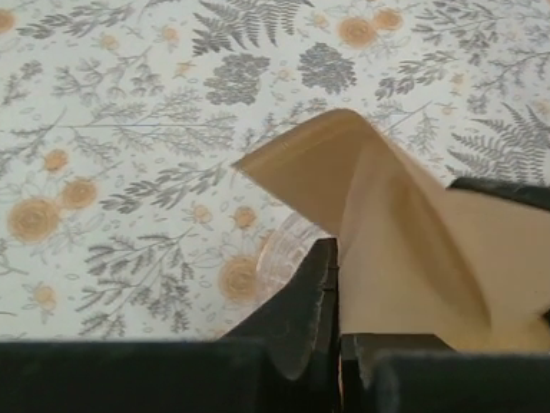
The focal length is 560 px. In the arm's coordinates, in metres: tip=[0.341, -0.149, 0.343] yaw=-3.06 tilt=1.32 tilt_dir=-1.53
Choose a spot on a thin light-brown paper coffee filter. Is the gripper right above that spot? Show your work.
Thin light-brown paper coffee filter: at (457, 248)
Where the gripper would land: (276, 385)
Error right in the image ≈ 0.025 m
Error up in the image ≈ -0.006 m (as if seen from straight overhead; perspective puts the point's pixel above the landing spot)
Image right, in the arm's axes = (cos(yaw), sin(yaw)) = (cos(-3.06), sin(-3.06)) = (-0.997, -0.082)
Image up, in the arm's axes = (-sin(yaw), cos(yaw)) = (0.082, -0.997)
Move = error right × image right + error up × image up = 0.025 × (-0.997, -0.082) + (-0.006) × (0.082, -0.997) = (-0.025, 0.004) m
New position = tip + move = (0.341, -0.149) + (-0.025, 0.004) = (0.316, -0.145) m
Distance to move = √((-0.025)² + 0.004²) = 0.025 m
Lined up (within 0.02 m)? 0.025 ≥ 0.02, so no
